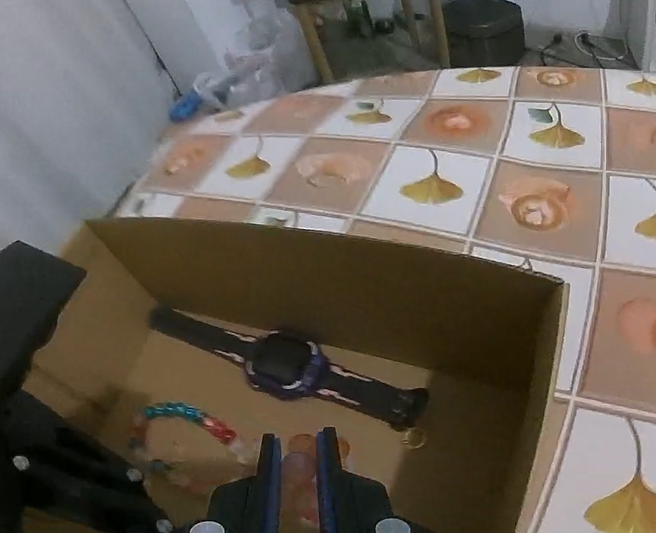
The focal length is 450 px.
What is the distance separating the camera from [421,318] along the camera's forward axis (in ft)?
0.70

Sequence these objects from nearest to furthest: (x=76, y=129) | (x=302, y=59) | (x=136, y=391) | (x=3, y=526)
(x=3, y=526)
(x=136, y=391)
(x=76, y=129)
(x=302, y=59)

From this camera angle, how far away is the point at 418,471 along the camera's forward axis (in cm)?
22.2

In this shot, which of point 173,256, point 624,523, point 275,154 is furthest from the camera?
point 275,154

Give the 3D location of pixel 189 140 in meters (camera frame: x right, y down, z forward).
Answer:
(-0.166, -0.160, 0.516)

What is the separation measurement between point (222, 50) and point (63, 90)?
1.875ft

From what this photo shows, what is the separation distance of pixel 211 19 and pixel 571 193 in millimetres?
1447

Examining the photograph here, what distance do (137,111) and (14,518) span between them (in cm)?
154.9

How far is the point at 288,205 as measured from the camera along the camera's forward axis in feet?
1.27

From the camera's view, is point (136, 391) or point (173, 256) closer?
point (173, 256)

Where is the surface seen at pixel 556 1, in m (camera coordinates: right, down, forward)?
(0.809, -0.968, 1.222)

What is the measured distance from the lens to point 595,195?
11.58 inches

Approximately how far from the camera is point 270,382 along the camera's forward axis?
0.872ft

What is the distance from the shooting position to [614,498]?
6.70 inches

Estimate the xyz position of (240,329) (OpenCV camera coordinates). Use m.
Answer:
(-0.062, 0.045, 0.312)

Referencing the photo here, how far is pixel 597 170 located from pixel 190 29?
143.9 cm

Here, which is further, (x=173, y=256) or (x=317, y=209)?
(x=317, y=209)

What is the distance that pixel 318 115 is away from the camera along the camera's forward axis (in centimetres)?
47.1

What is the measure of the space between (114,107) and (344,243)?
1424 mm

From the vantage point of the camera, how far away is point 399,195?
358mm

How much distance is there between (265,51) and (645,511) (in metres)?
1.49

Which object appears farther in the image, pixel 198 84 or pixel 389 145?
pixel 198 84

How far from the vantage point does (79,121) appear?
3.900 feet
